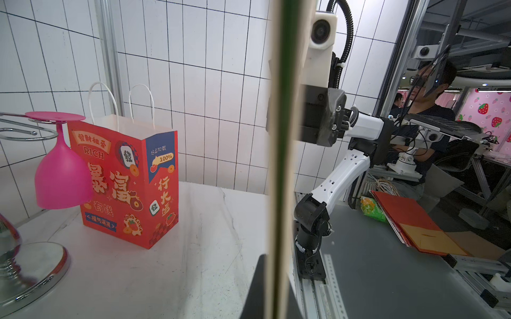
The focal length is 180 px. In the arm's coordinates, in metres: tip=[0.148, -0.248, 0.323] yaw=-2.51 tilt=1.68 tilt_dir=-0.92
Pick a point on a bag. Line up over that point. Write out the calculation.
Bag: at (126, 148)
Going straight down, the gripper lands at: (264, 261)
Error right in the image ≈ -0.280 m
Error up in the image ≈ 0.284 m
Image right, in the arm's axes = (cos(yaw), sin(yaw)) = (cos(-2.51), sin(-2.51)) = (-0.807, -0.590)
Image up, in the arm's axes = (-sin(yaw), cos(yaw)) = (0.590, -0.807)
Move = error right × image right + error up × image up = -0.280 × (-0.807, -0.590) + 0.284 × (0.590, -0.807) = (0.394, -0.064) m
Goal = tip + move = (0.148, -0.248) + (0.394, -0.064) = (0.542, -0.312) m
Distance to move = √(0.394² + (-0.064)²) = 0.399 m
Lined up to begin with (within 0.02 m)? 0.399 ≥ 0.02, so no
